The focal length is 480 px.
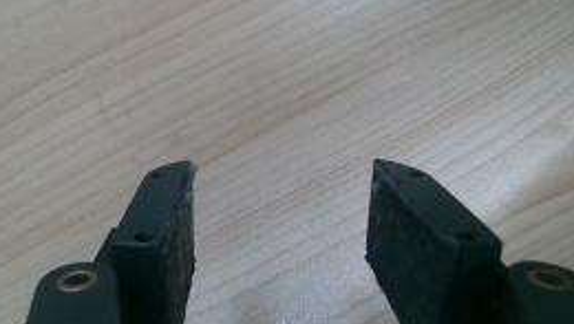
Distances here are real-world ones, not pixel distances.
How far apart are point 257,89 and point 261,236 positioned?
0.195 ft

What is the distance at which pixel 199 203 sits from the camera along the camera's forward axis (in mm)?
159

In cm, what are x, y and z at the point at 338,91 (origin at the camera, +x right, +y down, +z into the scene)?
(1.8, -2.6, 17.8)

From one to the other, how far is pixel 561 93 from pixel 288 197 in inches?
3.84

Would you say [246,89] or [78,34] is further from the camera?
[78,34]

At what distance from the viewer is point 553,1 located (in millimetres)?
191

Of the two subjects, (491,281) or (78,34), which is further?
(78,34)

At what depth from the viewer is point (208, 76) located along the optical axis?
18.7 centimetres

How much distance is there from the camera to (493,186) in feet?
0.510

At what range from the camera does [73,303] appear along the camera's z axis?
62 millimetres

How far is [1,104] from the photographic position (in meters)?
0.189

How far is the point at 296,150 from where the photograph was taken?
167mm

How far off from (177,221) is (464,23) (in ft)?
0.489

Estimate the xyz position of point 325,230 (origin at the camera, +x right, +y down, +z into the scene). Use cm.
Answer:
(1.2, 2.1, 15.2)

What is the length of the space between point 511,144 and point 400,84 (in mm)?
41

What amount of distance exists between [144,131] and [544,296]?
14.3cm

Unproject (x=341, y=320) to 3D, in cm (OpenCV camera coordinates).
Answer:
(1.5, 4.5, 13.7)

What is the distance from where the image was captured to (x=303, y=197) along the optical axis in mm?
158

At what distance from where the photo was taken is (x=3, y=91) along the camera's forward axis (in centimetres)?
19.3

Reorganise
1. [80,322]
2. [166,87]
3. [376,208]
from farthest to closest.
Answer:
[166,87]
[376,208]
[80,322]

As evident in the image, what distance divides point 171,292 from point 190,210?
0.104ft

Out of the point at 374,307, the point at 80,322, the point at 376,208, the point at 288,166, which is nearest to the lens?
the point at 80,322

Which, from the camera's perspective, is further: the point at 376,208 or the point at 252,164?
the point at 252,164
